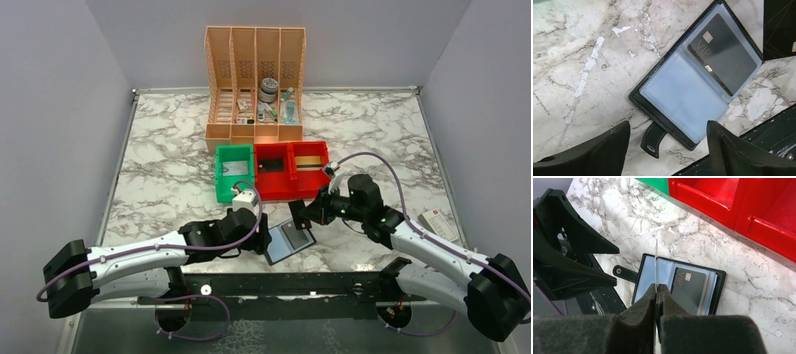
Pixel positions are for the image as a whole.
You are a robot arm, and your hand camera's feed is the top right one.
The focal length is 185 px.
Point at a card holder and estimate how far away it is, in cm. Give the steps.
Location: (682, 97)
Edge pixels: (664, 56), (725, 112)
Size in pixels = sqrt((725 - 664)^2 + (112 - 56)^2) = 83 px
Real size: about 10.0 cm
Distance from the camera = focal length * real size / size in pixels = 185 * 10.0 / 83 = 22.3 cm
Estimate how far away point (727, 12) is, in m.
0.218
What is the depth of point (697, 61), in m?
0.207
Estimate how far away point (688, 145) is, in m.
0.223
